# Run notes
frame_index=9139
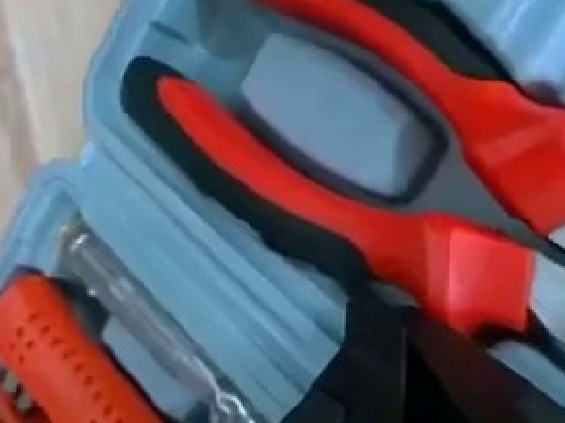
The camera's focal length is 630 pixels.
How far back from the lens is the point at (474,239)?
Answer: 3.9 in.
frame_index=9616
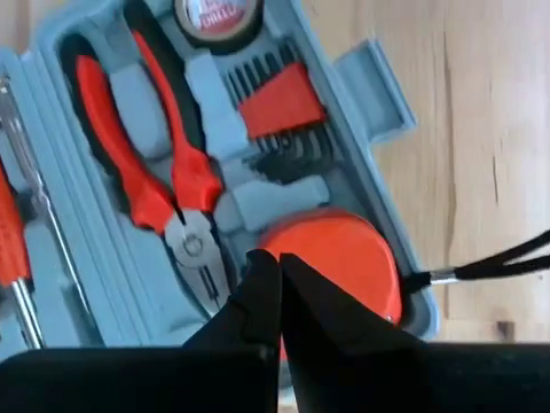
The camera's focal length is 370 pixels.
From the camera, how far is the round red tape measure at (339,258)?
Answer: Its depth is about 5.6 in.
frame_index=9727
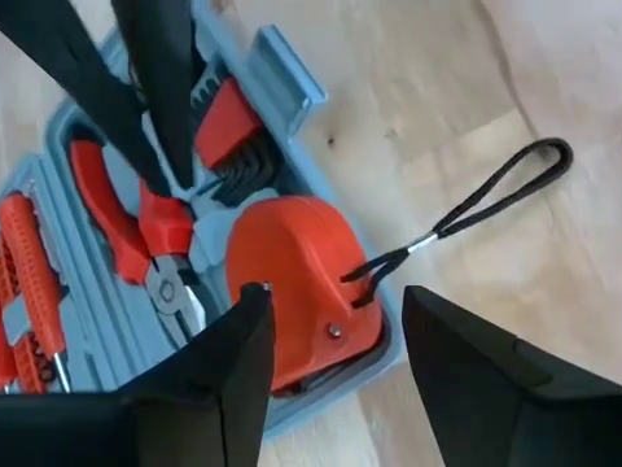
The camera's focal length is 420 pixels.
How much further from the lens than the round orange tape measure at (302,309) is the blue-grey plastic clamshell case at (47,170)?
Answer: The blue-grey plastic clamshell case at (47,170) sits 4.0 in further back.
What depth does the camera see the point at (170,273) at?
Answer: That's 7.0 in.
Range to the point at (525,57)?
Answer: Approximately 5.4 in.
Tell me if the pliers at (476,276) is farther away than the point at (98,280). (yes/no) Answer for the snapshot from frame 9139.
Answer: no
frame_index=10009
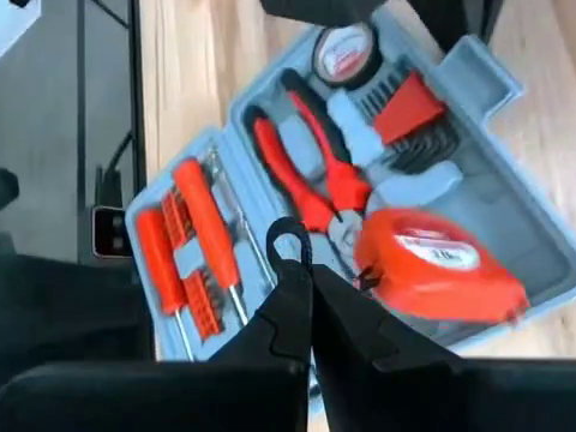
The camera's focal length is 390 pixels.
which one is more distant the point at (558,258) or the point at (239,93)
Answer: The point at (239,93) is the farther one.
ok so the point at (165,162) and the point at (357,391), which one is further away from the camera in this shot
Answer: The point at (165,162), it's more distant.
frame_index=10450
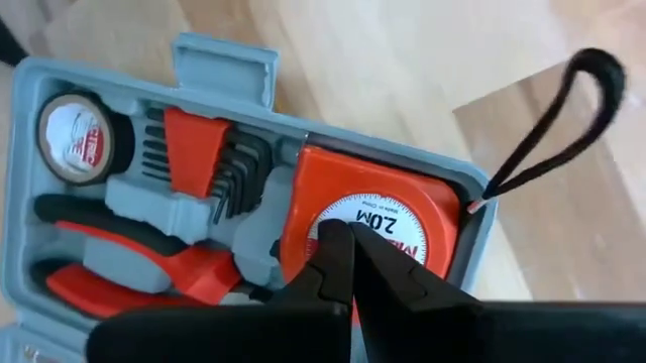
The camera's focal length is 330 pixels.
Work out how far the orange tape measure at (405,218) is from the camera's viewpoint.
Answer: That's 3.9 in.
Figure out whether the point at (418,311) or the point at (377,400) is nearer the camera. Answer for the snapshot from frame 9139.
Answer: Looks like the point at (377,400).
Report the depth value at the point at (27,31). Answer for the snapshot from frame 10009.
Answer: About 91.6 in.
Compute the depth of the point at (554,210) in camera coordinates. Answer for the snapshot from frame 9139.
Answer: Somewhere near 3.8 in.
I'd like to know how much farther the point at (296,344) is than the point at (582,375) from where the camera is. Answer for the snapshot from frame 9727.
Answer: Just about 2.4 in.
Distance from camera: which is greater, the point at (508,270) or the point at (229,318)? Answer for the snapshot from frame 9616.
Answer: My answer is the point at (508,270).
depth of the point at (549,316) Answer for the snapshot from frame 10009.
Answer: Looks like 7.1 in.
